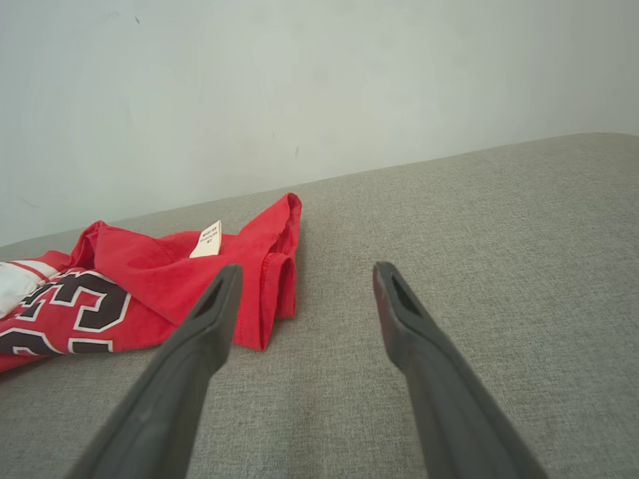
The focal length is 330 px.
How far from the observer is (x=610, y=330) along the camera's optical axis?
16.6 cm

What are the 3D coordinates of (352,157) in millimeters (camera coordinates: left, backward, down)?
(-57, -550, -139)

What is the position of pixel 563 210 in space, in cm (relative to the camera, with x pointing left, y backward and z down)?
(-19.1, -25.1, -2.3)

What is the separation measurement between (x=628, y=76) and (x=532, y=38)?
0.538 feet

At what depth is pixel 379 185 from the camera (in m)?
0.36

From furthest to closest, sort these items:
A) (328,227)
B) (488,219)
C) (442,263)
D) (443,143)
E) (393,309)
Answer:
(443,143) → (328,227) → (488,219) → (442,263) → (393,309)

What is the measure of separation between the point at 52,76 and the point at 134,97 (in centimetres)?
13.2

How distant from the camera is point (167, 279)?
0.22m

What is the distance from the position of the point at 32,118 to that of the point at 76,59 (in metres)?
0.14

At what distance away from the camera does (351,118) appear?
51.6 cm

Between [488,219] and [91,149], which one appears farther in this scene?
[91,149]

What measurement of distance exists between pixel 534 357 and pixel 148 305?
23.1 cm

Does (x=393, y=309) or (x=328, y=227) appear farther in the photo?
(x=328, y=227)

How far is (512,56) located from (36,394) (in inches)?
25.33

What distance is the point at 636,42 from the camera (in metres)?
0.43

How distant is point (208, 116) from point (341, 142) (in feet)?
0.72

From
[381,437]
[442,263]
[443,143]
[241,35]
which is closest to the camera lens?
[381,437]

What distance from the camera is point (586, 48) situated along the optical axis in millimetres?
444

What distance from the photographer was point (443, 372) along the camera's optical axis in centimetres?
6.9

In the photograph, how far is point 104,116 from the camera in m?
0.53

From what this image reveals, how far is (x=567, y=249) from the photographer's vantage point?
216mm

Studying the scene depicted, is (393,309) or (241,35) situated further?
(241,35)

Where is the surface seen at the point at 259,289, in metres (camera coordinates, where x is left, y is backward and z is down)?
(0.035, -0.195, 0.030)
